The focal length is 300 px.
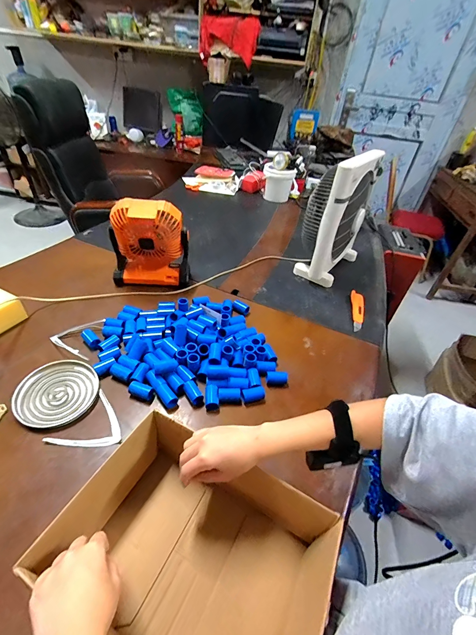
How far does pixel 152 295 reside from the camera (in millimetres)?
848

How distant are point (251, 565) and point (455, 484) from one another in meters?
0.29

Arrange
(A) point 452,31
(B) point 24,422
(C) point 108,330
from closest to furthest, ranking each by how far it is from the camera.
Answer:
(B) point 24,422 < (C) point 108,330 < (A) point 452,31

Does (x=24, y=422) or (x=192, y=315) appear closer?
(x=24, y=422)

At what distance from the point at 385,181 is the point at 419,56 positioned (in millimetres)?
882

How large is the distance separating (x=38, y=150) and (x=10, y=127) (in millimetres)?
1085

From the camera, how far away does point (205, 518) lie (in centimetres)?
45.0

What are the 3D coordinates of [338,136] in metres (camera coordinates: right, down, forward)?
(0.583, -1.047, 1.722)

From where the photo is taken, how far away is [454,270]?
208.3cm

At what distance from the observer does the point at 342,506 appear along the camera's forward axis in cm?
50.1

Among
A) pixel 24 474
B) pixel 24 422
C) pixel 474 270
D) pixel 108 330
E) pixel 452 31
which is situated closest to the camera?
pixel 24 474

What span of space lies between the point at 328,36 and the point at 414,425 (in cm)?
223.4

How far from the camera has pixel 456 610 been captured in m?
0.19

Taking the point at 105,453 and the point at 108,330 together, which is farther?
the point at 108,330

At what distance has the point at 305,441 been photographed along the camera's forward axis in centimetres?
37.8

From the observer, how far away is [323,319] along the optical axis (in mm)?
879

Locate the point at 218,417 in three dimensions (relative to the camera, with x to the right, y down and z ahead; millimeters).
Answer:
(-39, 196, 587)

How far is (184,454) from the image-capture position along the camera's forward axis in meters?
0.40

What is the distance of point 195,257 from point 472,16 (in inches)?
54.16

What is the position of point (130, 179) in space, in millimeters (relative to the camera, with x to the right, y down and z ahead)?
(-720, -923, 1988)

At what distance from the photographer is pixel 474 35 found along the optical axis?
116.5 cm

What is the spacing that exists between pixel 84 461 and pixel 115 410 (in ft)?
0.33

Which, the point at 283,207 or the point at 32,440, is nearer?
the point at 32,440
